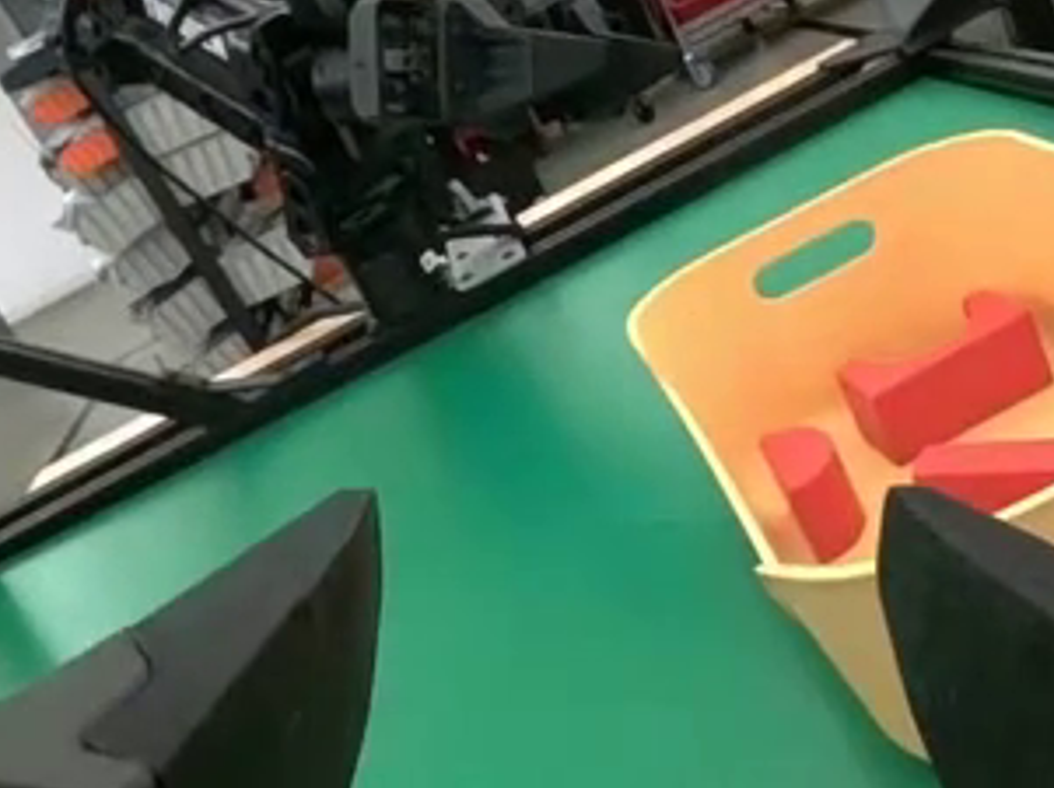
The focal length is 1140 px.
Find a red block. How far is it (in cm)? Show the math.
Position in the image: (926, 397)
Edges: (857, 425), (1038, 324)
Apparent span = √((1038 - 857)² + (425 - 324)²) = 207 px
Actual span ≈ 6.5 cm
Depth = focal length · actual span / apparent span = 1140 · 6.5 / 207 = 35.8 cm
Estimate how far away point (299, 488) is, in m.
0.622
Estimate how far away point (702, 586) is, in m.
0.379
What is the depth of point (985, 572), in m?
0.086
